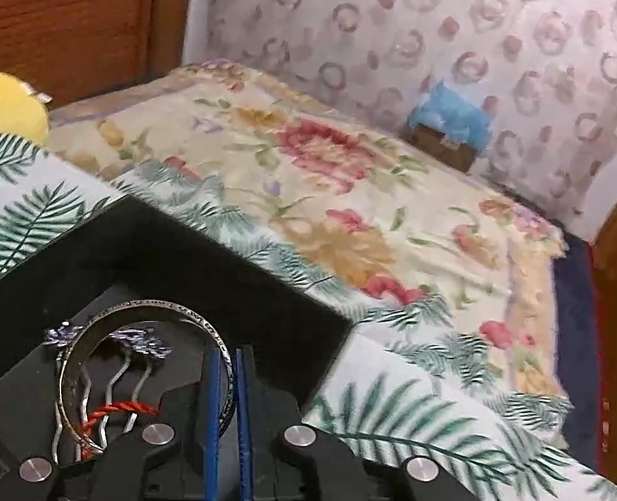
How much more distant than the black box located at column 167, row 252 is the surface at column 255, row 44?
171 centimetres
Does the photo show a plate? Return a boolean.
false
